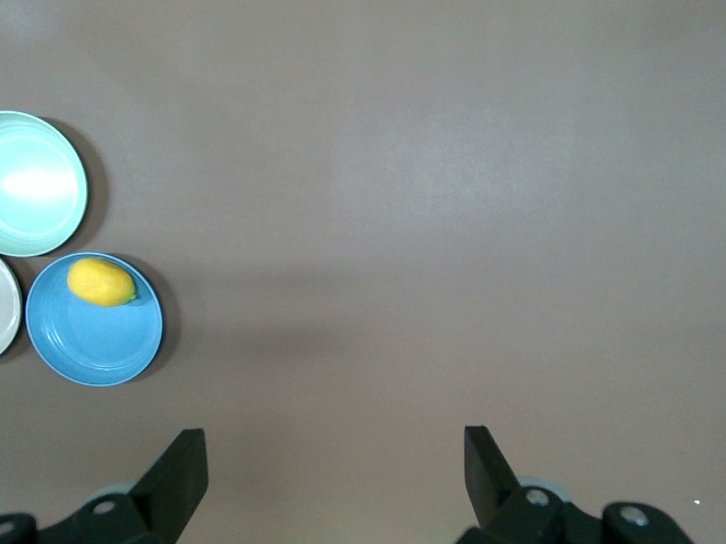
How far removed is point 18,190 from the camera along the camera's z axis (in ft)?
2.08

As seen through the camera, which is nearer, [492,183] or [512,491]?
[512,491]

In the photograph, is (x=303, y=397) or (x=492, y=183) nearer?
(x=492, y=183)

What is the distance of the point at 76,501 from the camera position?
2.315 ft

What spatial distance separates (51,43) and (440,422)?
0.78 m

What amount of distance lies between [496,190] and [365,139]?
0.640ft

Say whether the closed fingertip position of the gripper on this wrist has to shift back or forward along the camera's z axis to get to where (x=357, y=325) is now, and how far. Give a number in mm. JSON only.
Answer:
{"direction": "forward", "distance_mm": 483}

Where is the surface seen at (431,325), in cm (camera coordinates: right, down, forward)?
(9.6, 7.6, 64.3)

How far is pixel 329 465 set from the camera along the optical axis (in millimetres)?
680

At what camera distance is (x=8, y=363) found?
67.7 cm

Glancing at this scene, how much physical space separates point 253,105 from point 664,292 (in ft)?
2.10

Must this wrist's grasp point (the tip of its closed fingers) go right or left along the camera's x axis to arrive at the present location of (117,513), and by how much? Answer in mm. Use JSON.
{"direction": "left", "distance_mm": 47}

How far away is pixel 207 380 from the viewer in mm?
668

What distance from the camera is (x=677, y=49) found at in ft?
1.89

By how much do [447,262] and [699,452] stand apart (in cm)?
48.1

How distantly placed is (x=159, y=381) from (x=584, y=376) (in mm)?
641

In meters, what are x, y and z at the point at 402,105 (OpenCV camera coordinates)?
(0.050, -0.230, 0.600)

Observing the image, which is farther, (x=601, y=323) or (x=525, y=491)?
(x=601, y=323)

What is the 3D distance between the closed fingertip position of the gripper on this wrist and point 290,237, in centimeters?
49.1

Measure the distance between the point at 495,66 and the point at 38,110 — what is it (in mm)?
643

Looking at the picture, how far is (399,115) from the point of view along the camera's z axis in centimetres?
60.2

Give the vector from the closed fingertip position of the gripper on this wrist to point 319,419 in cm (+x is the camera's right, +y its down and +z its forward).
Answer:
(-6.0, 16.4, 50.6)

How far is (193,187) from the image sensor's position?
0.63m

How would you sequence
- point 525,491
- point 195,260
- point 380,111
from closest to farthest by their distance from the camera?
point 525,491, point 380,111, point 195,260

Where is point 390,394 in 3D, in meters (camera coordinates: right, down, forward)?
(0.037, 0.182, 0.660)

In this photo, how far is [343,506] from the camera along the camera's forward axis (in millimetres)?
689

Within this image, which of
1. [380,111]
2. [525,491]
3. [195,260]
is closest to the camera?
[525,491]
